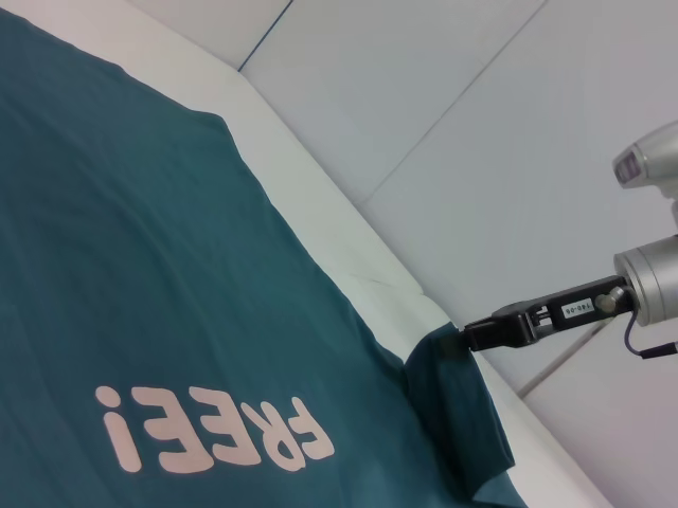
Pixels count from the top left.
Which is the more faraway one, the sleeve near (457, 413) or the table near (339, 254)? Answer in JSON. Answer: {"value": "table"}
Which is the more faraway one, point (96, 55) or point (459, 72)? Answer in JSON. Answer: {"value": "point (459, 72)"}
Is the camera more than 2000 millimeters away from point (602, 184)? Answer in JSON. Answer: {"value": false}
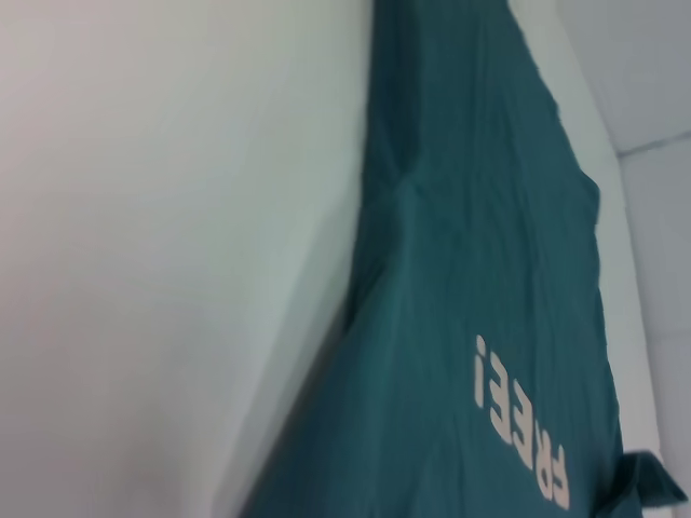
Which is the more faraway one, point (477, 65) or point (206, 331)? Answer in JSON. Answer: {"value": "point (477, 65)"}
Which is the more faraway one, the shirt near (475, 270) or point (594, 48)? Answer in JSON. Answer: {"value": "point (594, 48)"}
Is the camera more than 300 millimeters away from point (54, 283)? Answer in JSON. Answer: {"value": false}
